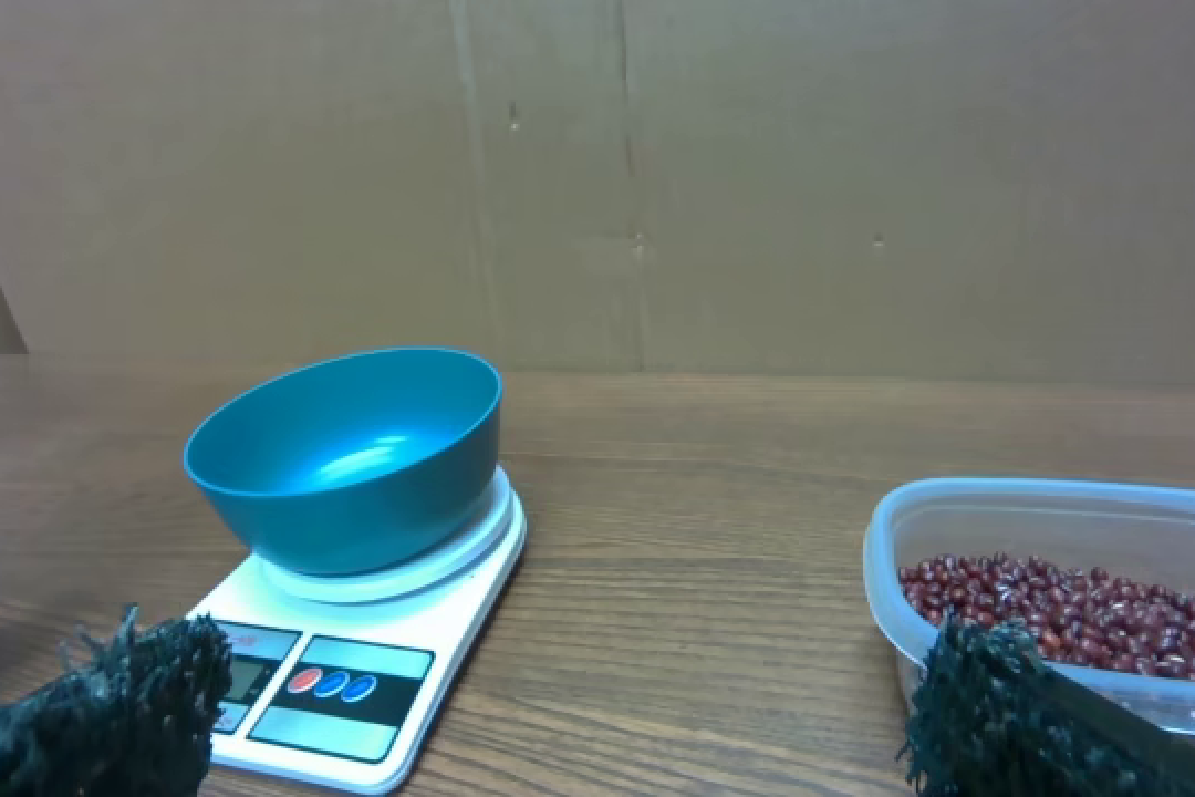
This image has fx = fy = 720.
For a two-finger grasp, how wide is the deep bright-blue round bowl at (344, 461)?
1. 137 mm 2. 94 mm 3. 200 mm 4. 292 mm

1

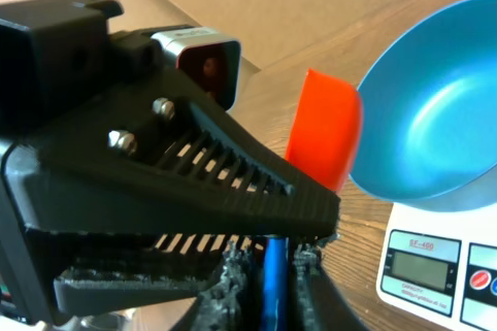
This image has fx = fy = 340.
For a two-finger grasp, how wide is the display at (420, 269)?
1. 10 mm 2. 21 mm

2

